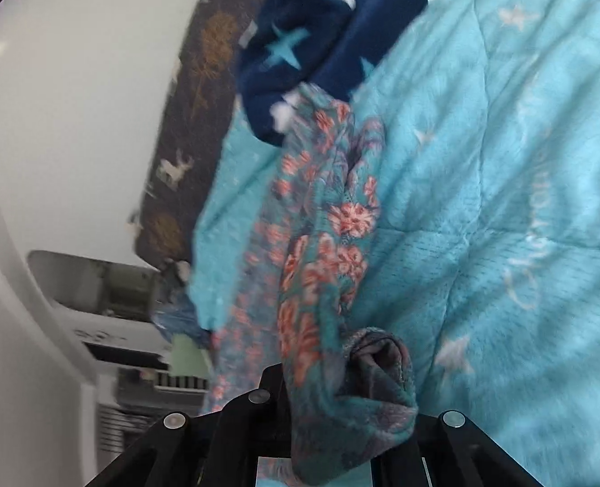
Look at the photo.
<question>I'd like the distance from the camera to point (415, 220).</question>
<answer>0.122 meters</answer>
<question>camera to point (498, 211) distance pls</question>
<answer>0.085 meters</answer>
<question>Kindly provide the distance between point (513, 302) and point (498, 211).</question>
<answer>0.035 meters</answer>
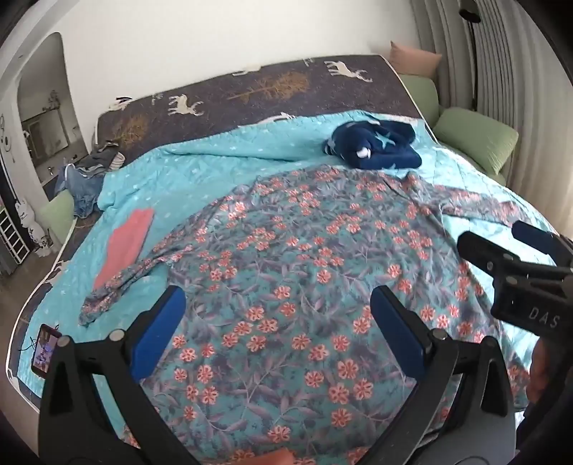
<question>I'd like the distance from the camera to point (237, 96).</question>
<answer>1.040 meters</answer>
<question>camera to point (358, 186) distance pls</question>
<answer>0.417 meters</answer>
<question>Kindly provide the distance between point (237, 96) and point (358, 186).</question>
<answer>0.958 meters</answer>
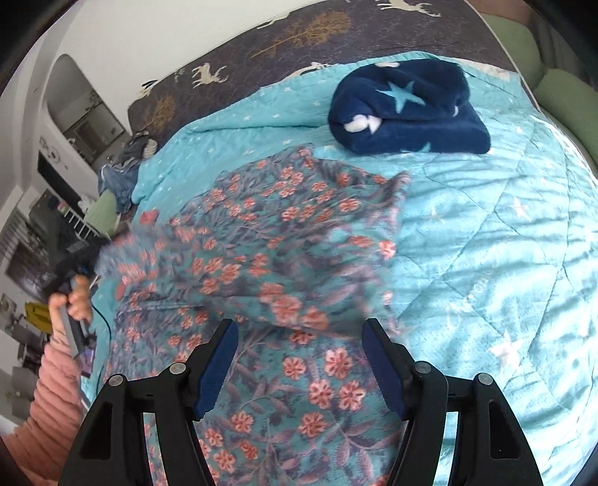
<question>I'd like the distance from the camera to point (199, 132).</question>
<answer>0.782 meters</answer>
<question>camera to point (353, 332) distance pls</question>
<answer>0.149 meters</answer>
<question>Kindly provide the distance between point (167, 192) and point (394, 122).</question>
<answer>0.802 meters</answer>
